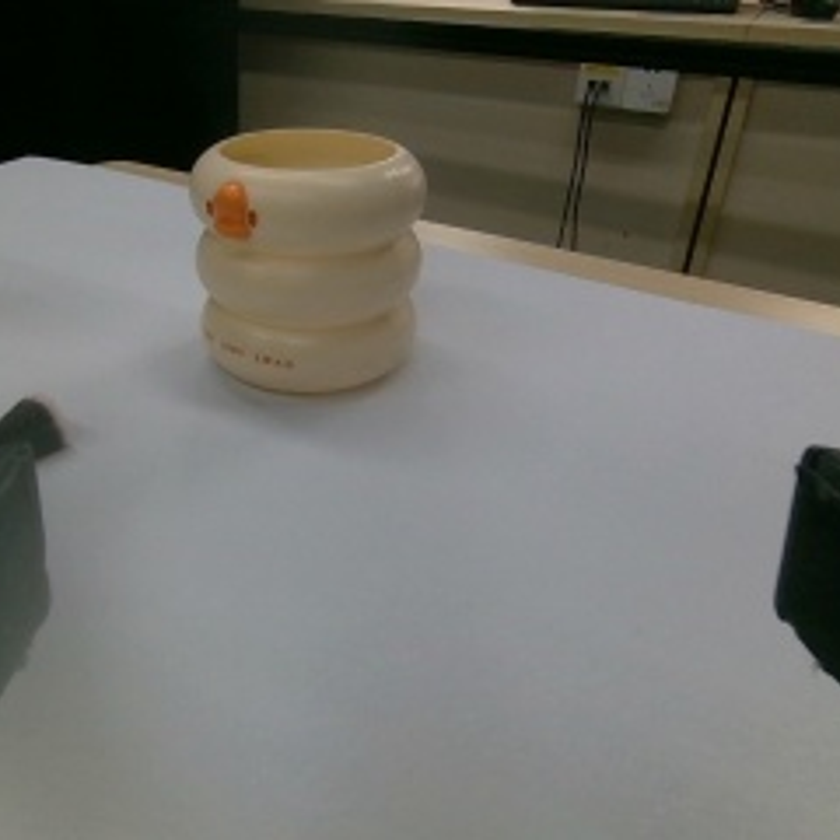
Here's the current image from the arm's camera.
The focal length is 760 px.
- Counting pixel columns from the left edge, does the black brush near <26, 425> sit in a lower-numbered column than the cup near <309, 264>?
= yes
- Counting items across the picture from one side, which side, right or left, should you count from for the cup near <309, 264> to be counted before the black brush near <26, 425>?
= right
